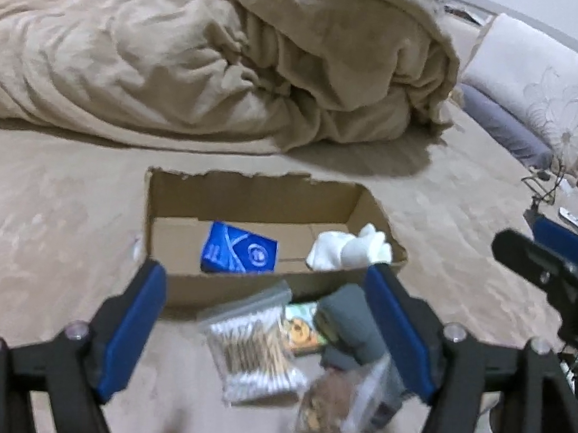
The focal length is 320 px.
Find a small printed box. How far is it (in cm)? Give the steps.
Pixel: (231, 249)
Edge pixels: (203, 246), (276, 251)
Span in the image = √((276 − 203)² + (251 − 246)²) = 73 px
True span ≈ 7.5 cm
Distance from the camera = focal length × true span / span in the image = 320 × 7.5 / 73 = 32.9 cm
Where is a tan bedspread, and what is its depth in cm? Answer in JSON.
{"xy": [275, 49], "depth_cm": 47.2}
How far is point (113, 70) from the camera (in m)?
0.41
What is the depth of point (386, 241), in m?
0.34
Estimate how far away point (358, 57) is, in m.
0.41
